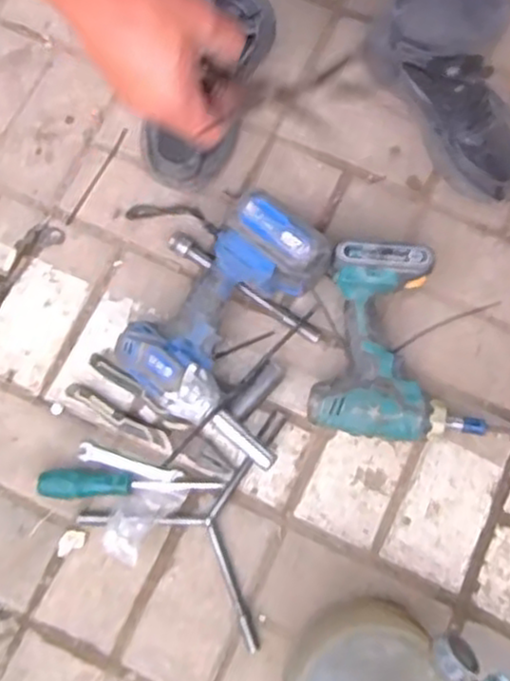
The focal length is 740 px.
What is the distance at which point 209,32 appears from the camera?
425 millimetres

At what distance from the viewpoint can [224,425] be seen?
2.514ft

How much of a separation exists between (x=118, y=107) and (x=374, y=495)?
0.543 metres

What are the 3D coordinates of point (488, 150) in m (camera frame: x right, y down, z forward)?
(0.258, -0.210, 0.790)

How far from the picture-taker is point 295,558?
2.543 feet

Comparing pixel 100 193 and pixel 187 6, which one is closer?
pixel 187 6

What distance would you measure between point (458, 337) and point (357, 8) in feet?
1.415

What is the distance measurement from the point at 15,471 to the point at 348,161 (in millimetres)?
509

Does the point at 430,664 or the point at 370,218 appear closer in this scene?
the point at 430,664

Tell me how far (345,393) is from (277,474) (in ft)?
0.376

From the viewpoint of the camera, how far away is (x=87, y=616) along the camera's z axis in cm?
77.3

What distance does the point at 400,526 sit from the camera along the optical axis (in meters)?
0.780

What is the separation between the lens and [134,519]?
0.759m

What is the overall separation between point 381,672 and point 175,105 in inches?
18.28

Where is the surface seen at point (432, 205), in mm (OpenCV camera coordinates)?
(207, -157, 840)

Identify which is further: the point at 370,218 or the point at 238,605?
the point at 370,218

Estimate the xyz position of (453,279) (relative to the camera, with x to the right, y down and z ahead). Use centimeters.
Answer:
(22.7, -6.9, 82.8)

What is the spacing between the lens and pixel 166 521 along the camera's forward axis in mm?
779

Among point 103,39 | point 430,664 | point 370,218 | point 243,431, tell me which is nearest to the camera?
point 103,39

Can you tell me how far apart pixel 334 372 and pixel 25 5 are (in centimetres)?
60.5

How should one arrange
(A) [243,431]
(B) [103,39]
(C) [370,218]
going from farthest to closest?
1. (C) [370,218]
2. (A) [243,431]
3. (B) [103,39]

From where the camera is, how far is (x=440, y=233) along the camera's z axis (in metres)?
0.837

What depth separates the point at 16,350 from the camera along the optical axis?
835 millimetres
